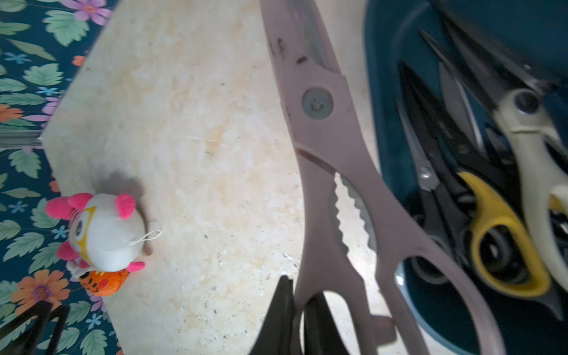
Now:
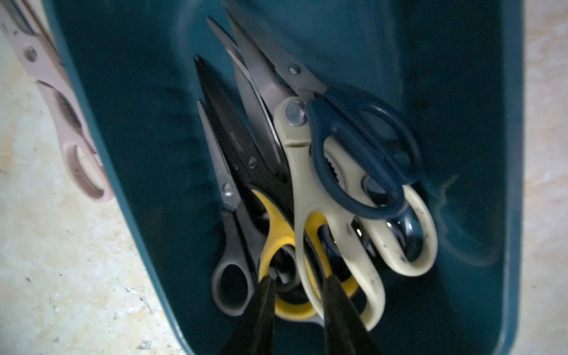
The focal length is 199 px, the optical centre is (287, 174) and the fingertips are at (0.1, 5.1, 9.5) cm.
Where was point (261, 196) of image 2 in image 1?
[473, 178]
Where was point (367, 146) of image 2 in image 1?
out of view
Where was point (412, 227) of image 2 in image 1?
out of view
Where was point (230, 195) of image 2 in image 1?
[428, 177]
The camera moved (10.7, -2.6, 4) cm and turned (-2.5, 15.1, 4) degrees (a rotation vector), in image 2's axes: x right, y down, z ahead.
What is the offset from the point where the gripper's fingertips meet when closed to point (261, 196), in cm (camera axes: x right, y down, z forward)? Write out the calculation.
In image 1: (473, 178)
Lens distortion: small
With the camera's turn undone = (473, 178) rotated by (2.5, -15.1, -4) degrees = (392, 160)
Parallax in x = 392 − 261 = 131 px
Pixels from centre = 392 − 287 = 105 px
Depth = (focal length × move right − pixels from centre × move ahead) / parallax = (199 × 10.7 − 105 × 4) / 131 = (2129.3 − 420) / 131 = 1709.3 / 131 = 13.0 cm
Right of the camera = (x − centre x) × depth / focal length = (261 − 287) × 13.0 / 199 = -1.7 cm
Down from the camera = (y − centre y) × depth / focal length = (196 − 174) × 13.0 / 199 = 1.4 cm
From the fingertips = (right, down, depth) − fingertips = (-1.7, 1.4, 13.0) − (0.1, 5.1, 9.5) = (-1.8, -3.7, 3.5) cm
Would closing now pinch that exact spot? no
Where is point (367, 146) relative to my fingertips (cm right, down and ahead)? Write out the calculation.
In image 1: out of view, so can't triangulate
Depth ≈ 10.1 cm
Right of the camera = (x − centre x) × depth / focal length = (367 − 287) × 10.1 / 199 = 4.1 cm
Down from the camera = (y − centre y) × depth / focal length = (146 − 174) × 10.1 / 199 = -1.4 cm
From the fingertips = (right, down, depth) − fingertips = (4.1, -1.4, 10.1) − (0.1, 5.1, 9.5) = (4.0, -6.5, 0.6) cm
Would closing now pinch that exact spot? no
